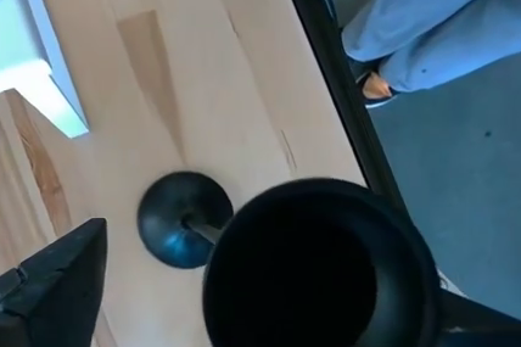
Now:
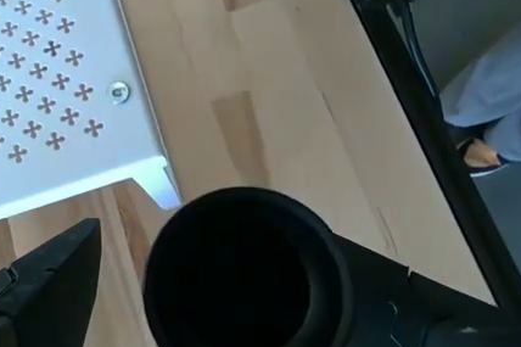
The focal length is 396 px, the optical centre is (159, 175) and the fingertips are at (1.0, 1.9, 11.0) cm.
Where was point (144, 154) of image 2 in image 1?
[21, 58]
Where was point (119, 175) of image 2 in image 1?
[1, 86]
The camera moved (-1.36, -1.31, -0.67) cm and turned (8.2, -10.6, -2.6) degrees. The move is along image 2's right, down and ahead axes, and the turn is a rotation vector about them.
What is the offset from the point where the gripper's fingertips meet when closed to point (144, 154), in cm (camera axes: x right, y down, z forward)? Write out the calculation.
Match in image 1: (21, 58)
Lens distortion: small
With the camera's turn undone = (21, 58) rotated by (-8.2, 10.6, 2.6) degrees = (106, 117)
Disparity in x = 106 - 144 = -38 px
Pixels from centre = 106 - 159 = -53 px
Depth = (focal length * move right - pixels from centre * move ahead) / disparity = (396 * (-1.36) - (-53) * (-0.67)) / (-38) = (-538.56 - 35.51) / (-38) = -574.07 / (-38) = 15.1 cm
Right of the camera = (x - centre x) * depth / focal length = (144 - 159) * 15.1 / 396 = -0.6 cm
Down from the camera = (y - centre y) * depth / focal length = (154 - 175) * 15.1 / 396 = -0.8 cm
Offset = (right, down, depth) - fingertips = (-0.6, -0.8, 15.1) - (1.0, 1.9, 11.0) = (-1.6, -2.7, 4.1) cm
If I closed now, would that point be between the fingertips? no
